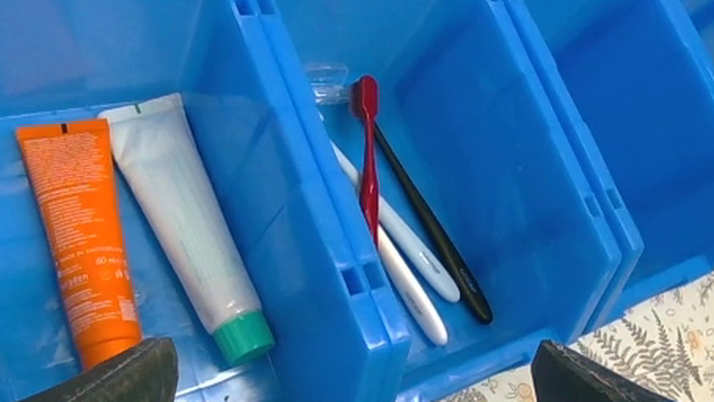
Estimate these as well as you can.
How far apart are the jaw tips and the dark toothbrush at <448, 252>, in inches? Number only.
10.5
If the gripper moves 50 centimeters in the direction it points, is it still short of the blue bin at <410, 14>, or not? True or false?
false
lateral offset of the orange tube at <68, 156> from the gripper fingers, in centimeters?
left by 15.1
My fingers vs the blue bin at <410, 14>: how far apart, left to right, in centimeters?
right by 2.9
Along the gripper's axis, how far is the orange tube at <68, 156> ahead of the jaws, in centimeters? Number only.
16.9
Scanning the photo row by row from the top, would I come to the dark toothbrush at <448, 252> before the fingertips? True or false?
true
